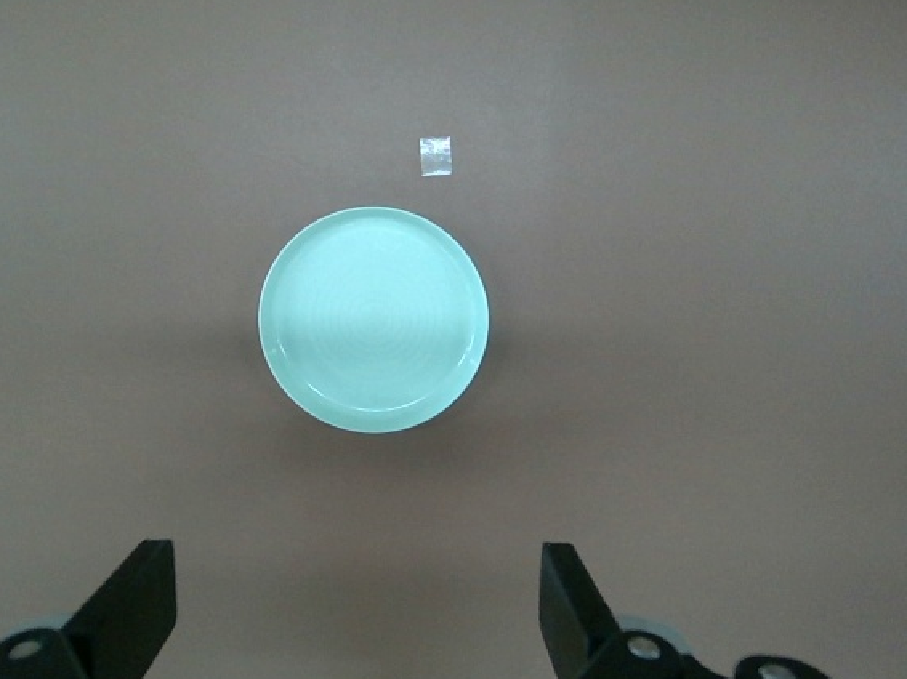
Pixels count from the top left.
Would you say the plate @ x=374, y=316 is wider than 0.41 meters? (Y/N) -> N
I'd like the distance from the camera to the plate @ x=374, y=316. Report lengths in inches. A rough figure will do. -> 20 inches
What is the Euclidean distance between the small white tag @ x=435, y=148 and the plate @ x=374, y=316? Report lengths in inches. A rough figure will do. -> 6 inches
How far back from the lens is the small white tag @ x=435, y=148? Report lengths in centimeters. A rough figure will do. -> 49 centimeters
